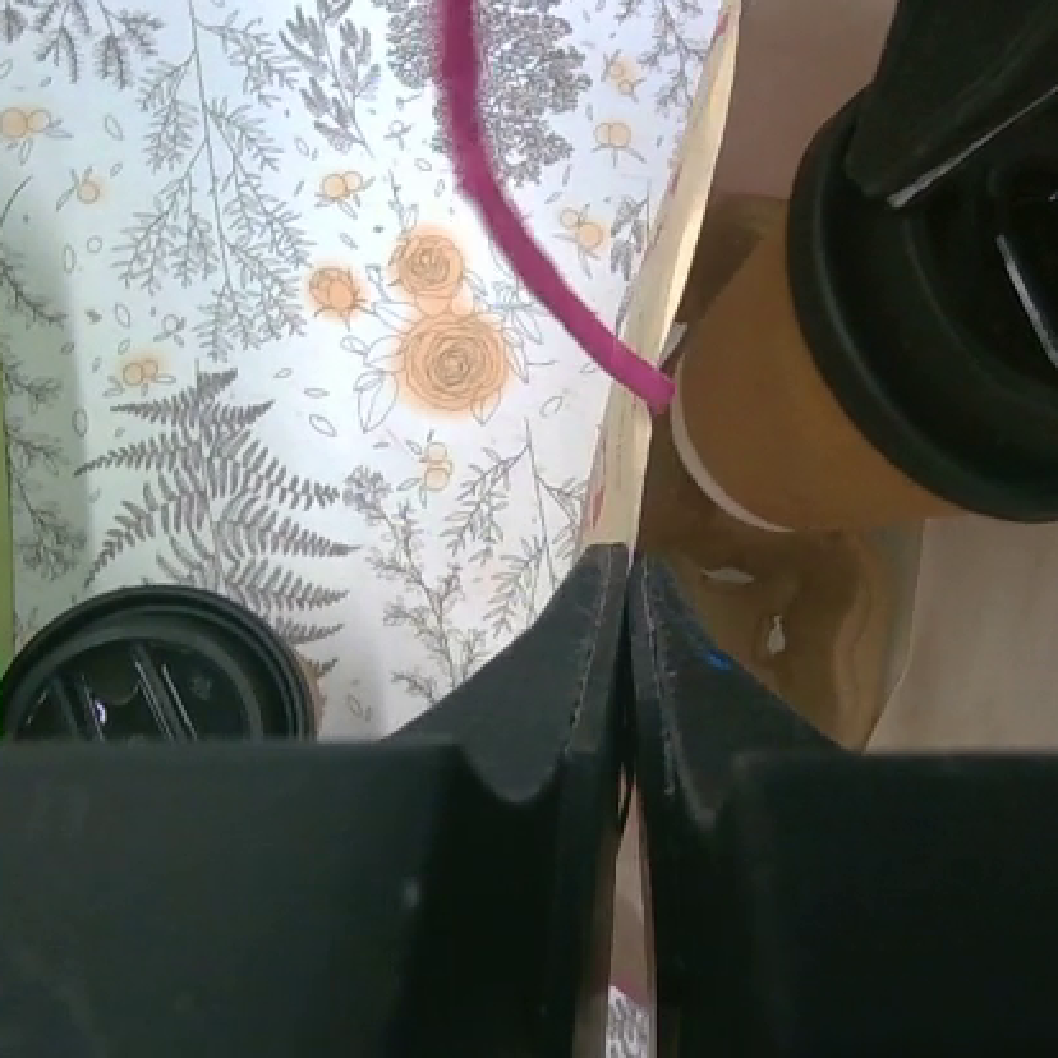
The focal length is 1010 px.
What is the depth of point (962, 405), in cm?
16.3
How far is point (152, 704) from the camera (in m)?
0.28
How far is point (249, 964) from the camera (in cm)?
2.9
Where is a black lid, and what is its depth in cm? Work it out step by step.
Pixel: (164, 663)
Edges: (14, 663), (297, 663)
Apparent size = 297 - 14 = 283 px
Physical size: about 7.6 cm
Distance from the camera = focal length * physical size / apparent size = 1010 * 7.6 / 283 = 27.1 cm
